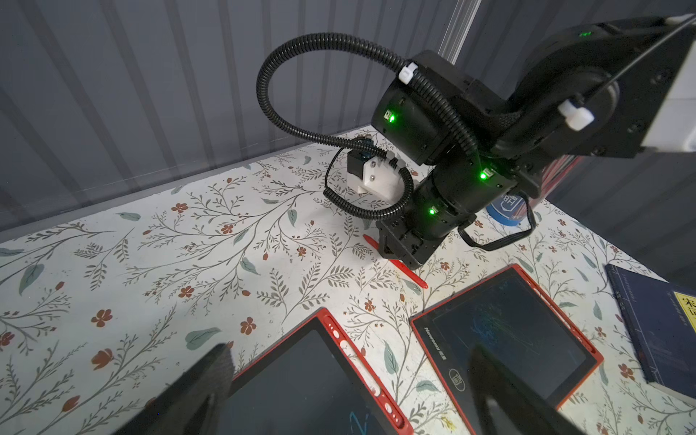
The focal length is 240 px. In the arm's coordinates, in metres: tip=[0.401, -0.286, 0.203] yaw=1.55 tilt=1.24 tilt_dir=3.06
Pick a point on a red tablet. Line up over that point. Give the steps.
Red tablet: at (310, 387)
Where the gripper would land: (317, 419)
Offset right in the picture ≈ -0.008 m
Offset up in the picture ≈ 0.024 m
Picture right, in the arm's axes = (cos(yaw), sin(yaw)) = (cos(1.55), sin(1.55)) = (0.021, 1.000)
Picture up, in the arm's axes = (-sin(yaw), cos(yaw)) = (-1.000, 0.021)
Move = offset right × picture right + offset up × picture up = -0.008 × (0.021, 1.000) + 0.024 × (-1.000, 0.021) = (-0.024, -0.007) m
Target = tip + move = (0.401, -0.286) + (-0.024, -0.007) = (0.377, -0.293) m
Distance to move = √((-0.024)² + (-0.007)²) = 0.025 m
Lined up to begin with (within 0.02 m)? 0.025 ≥ 0.02, so no
